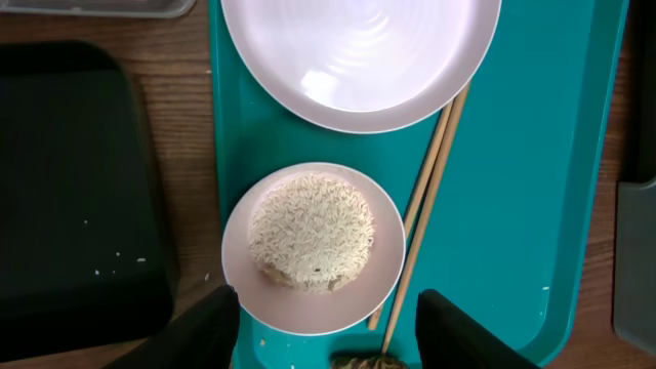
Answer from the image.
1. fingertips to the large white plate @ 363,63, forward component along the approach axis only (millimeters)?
180
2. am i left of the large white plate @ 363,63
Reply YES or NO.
YES
